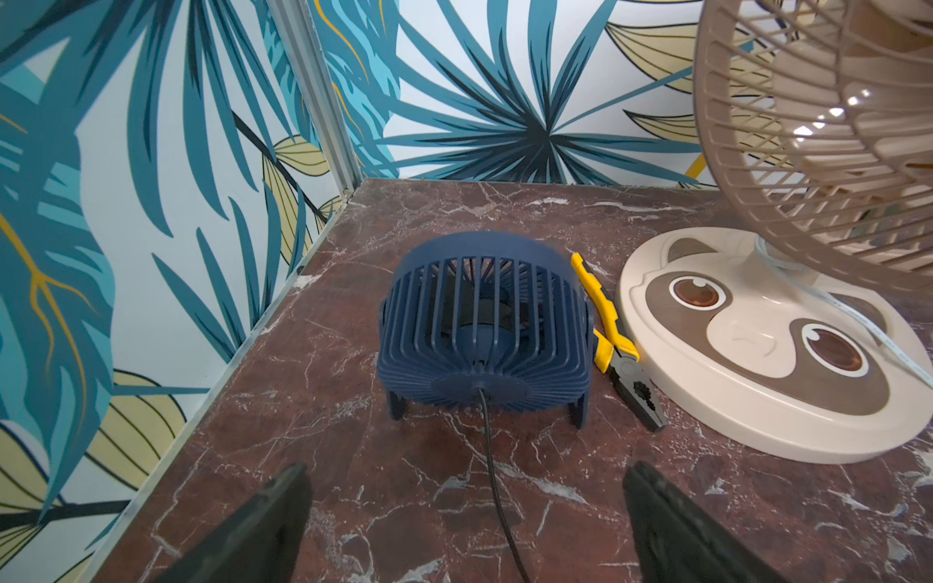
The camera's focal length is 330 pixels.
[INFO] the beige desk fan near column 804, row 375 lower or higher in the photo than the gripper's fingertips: higher
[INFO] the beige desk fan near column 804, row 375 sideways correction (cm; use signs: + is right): +24
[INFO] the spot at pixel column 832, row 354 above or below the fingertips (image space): above
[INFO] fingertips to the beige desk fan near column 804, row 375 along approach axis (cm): 12
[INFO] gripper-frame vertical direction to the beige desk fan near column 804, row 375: down
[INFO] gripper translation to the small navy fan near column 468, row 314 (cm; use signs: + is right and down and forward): +0, +0, +8
